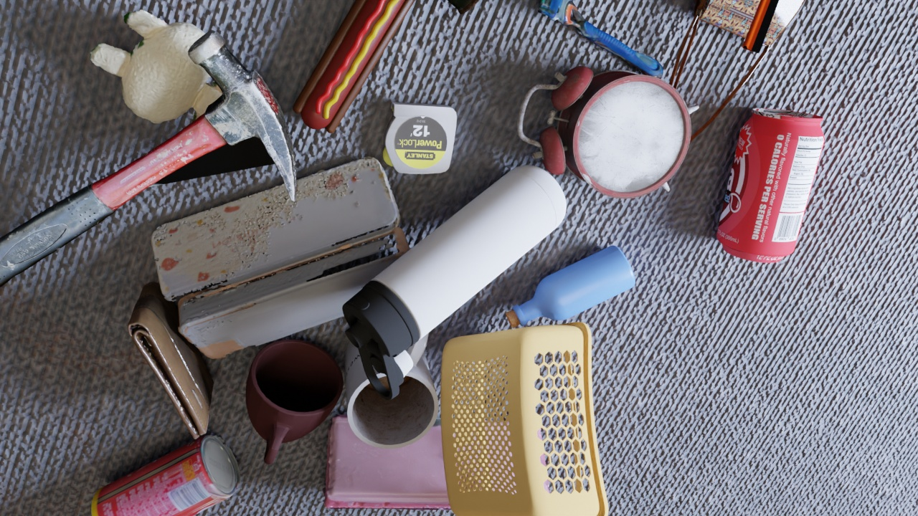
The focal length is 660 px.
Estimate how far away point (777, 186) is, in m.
0.61
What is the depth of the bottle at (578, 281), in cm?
66.7
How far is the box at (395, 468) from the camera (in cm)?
71.4
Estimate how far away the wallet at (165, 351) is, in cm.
58.7
